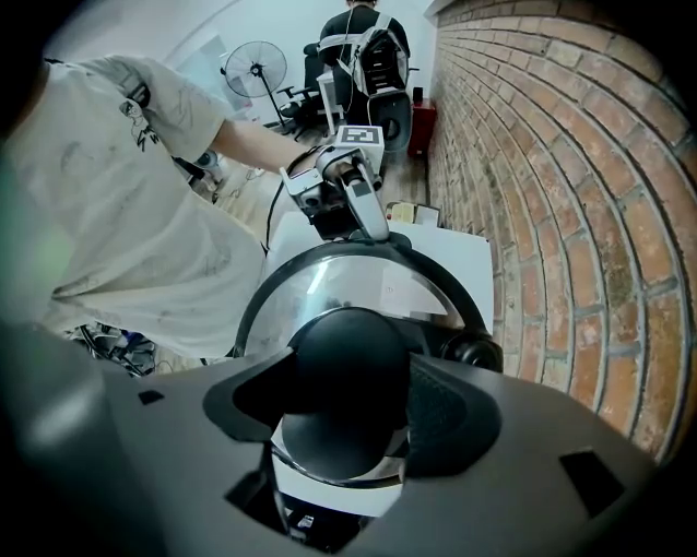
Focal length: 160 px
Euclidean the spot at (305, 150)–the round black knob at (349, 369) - 0.31 m
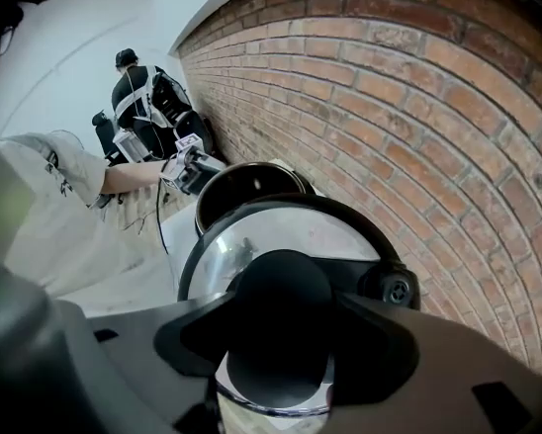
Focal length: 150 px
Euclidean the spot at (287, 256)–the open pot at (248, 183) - 0.30 m
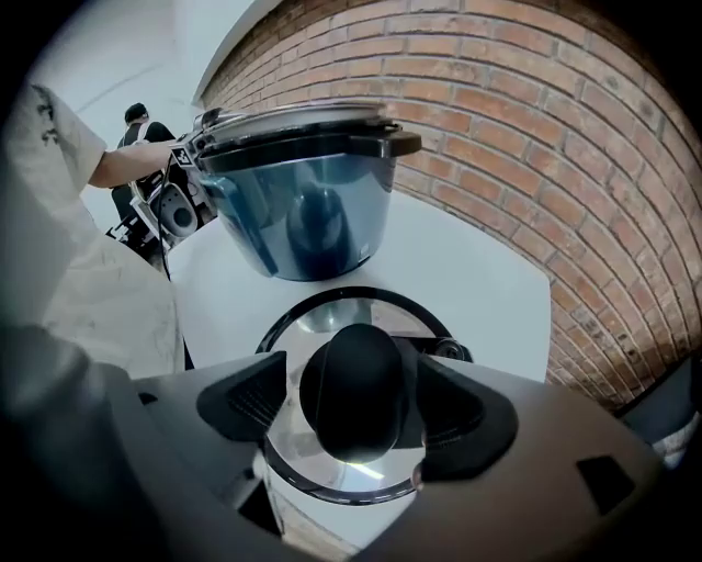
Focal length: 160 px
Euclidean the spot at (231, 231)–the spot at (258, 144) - 0.10 m
